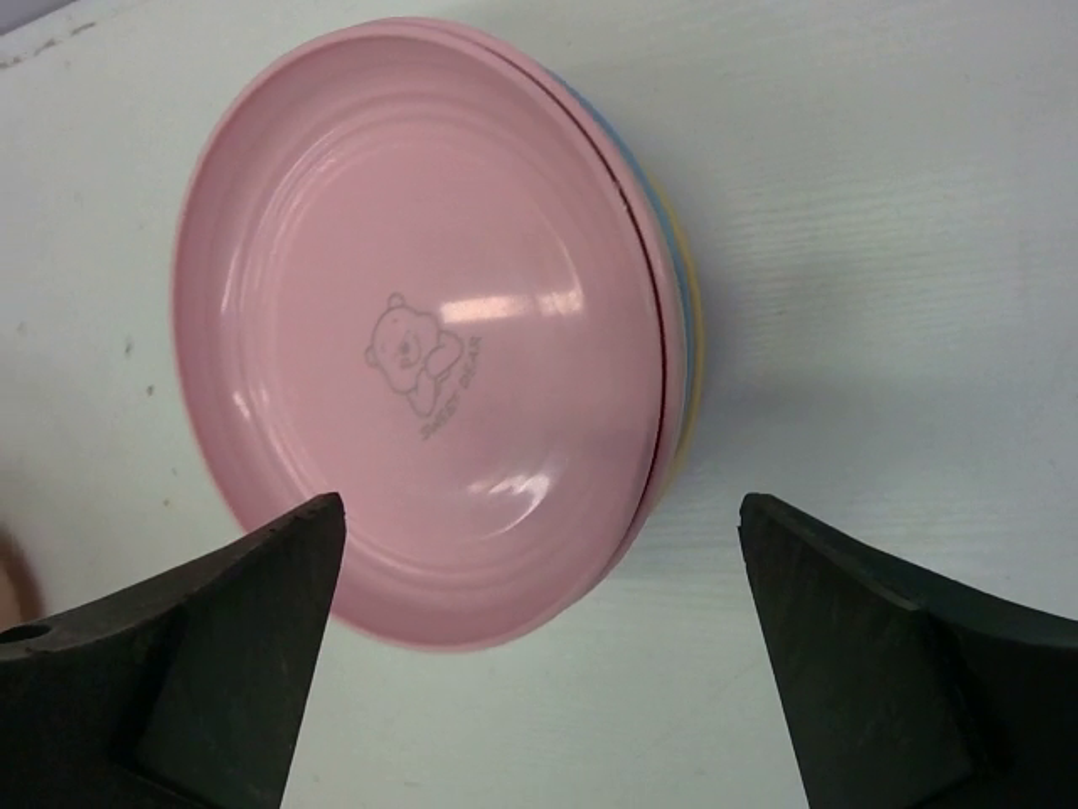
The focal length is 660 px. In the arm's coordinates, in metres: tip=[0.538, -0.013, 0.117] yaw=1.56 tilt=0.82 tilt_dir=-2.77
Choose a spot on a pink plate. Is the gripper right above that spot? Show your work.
Pink plate: pixel (416, 319)
Where the gripper would land: (611, 467)
Offset right in the picture ≈ -0.074 m
Offset up in the picture ≈ 0.046 m
Picture right, in the arm's axes = (cos(yaw), sin(yaw)) = (cos(1.56), sin(1.56)) = (0.011, 1.000)
Picture up, in the arm's axes = (-sin(yaw), cos(yaw)) = (-1.000, 0.011)
Move = offset right * picture right + offset up * picture up = -0.074 * (0.011, 1.000) + 0.046 * (-1.000, 0.011) = (-0.047, -0.073) m
New position = tip + move = (0.538, -0.013) + (-0.047, -0.073) = (0.491, -0.086) m
Distance to move = sqrt((-0.047)^2 + (-0.073)^2) = 0.087 m
Lined up (within 0.02 m)? 0.087 >= 0.02, so no
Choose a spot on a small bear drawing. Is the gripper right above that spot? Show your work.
Small bear drawing: pixel (413, 353)
Where the gripper would land: (611, 467)
Offset right in the picture ≈ -0.076 m
Offset up in the picture ≈ 0.035 m
Picture right, in the arm's axes = (cos(yaw), sin(yaw)) = (cos(1.56), sin(1.56)) = (0.011, 1.000)
Picture up, in the arm's axes = (-sin(yaw), cos(yaw)) = (-1.000, 0.011)
Move = offset right * picture right + offset up * picture up = -0.076 * (0.011, 1.000) + 0.035 * (-1.000, 0.011) = (-0.036, -0.076) m
New position = tip + move = (0.538, -0.013) + (-0.036, -0.076) = (0.502, -0.089) m
Distance to move = sqrt((-0.036)^2 + (-0.076)^2) = 0.084 m
Lined up (within 0.02 m)? 0.084 >= 0.02, so no
